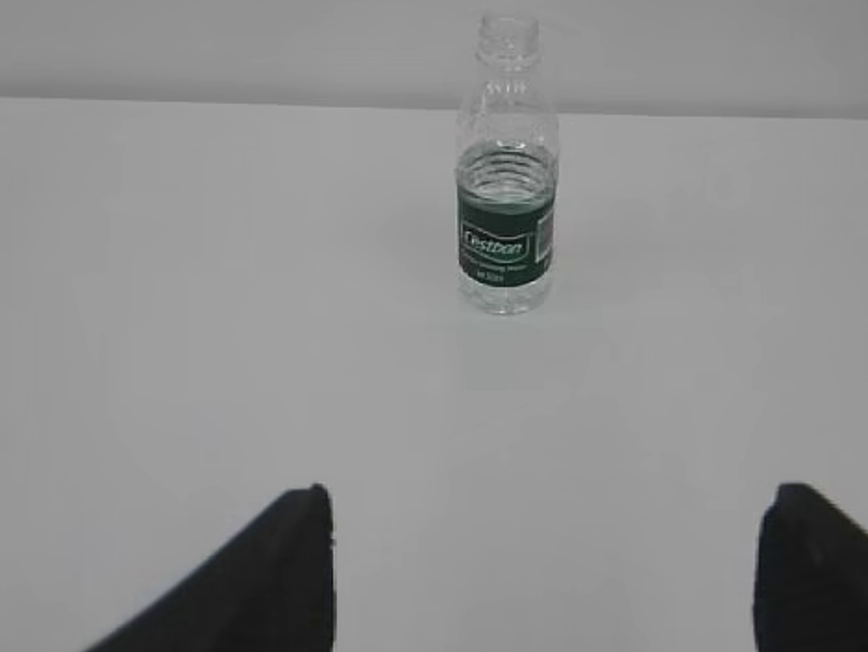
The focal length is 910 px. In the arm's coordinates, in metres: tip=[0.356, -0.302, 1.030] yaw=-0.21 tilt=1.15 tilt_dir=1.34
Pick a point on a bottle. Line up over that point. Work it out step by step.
Bottle: pixel (504, 193)
Going straight down, the gripper lands: below the picture
Error right in the picture ≈ -0.002 m
Error up in the picture ≈ 0.326 m
Picture right, in the arm's axes = (cos(yaw), sin(yaw)) = (cos(-0.21), sin(-0.21)) = (0.978, -0.208)
Picture up, in the arm's axes = (-sin(yaw), cos(yaw)) = (0.208, 0.978)
Move = error right × picture right + error up × picture up = -0.002 × (0.978, -0.208) + 0.326 × (0.208, 0.978) = (0.066, 0.319) m
Target = tip + move = (0.356, -0.302) + (0.066, 0.319) = (0.422, 0.017) m
Length of the move = √(0.066² + 0.319²) = 0.326 m
Lined up before the move (within 0.02 m)? 0.326 ≥ 0.02, so no
